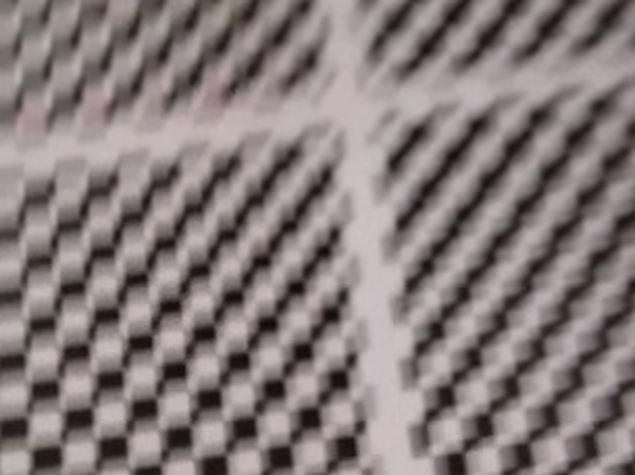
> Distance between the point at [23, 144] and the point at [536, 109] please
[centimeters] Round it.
11
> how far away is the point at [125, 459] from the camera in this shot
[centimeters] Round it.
14
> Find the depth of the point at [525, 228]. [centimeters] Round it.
15
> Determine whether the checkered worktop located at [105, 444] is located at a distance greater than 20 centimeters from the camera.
no
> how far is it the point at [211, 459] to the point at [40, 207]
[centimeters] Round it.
6
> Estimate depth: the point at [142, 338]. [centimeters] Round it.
15
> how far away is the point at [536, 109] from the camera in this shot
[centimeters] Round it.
15
